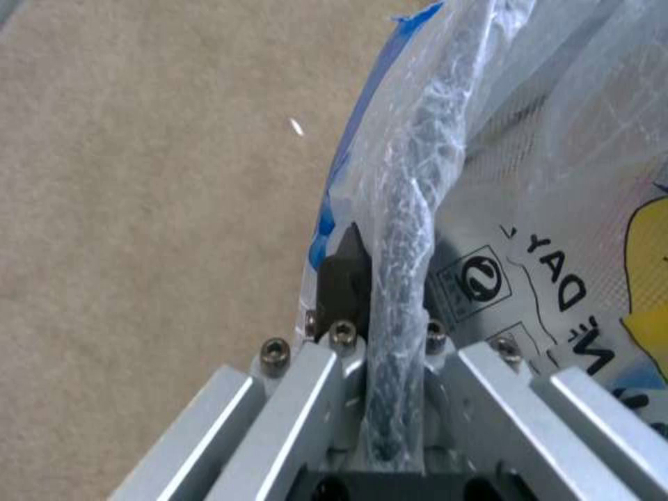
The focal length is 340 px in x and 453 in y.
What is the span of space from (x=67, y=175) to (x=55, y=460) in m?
0.269

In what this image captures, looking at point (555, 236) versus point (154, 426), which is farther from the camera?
point (154, 426)

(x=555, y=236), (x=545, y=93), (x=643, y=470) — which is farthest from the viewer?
(x=555, y=236)

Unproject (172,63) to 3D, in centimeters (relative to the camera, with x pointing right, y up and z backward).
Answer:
(-25.7, 22.6, -53.6)

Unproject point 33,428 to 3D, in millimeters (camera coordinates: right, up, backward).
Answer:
(-321, -142, -358)

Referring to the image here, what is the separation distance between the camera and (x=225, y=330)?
421mm

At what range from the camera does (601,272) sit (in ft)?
0.668

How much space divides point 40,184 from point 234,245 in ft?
0.859

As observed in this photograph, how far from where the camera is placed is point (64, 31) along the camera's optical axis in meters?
0.538

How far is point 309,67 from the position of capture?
59.6 cm

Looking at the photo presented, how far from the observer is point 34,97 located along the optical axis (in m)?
0.488

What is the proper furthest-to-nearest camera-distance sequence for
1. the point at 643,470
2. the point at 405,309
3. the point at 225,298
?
1. the point at 225,298
2. the point at 405,309
3. the point at 643,470

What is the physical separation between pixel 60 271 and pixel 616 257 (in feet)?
1.790

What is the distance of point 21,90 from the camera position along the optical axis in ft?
1.613

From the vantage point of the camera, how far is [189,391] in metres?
0.394

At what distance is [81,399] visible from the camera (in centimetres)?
37.3

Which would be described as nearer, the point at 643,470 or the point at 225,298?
the point at 643,470

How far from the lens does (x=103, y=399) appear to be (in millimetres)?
376

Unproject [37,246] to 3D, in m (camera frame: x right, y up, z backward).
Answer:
(-0.369, 0.005, -0.416)

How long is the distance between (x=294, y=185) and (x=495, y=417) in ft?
1.469

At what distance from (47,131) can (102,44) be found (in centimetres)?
14.0

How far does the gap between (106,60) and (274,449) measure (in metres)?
0.622

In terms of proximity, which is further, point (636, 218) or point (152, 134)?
point (152, 134)
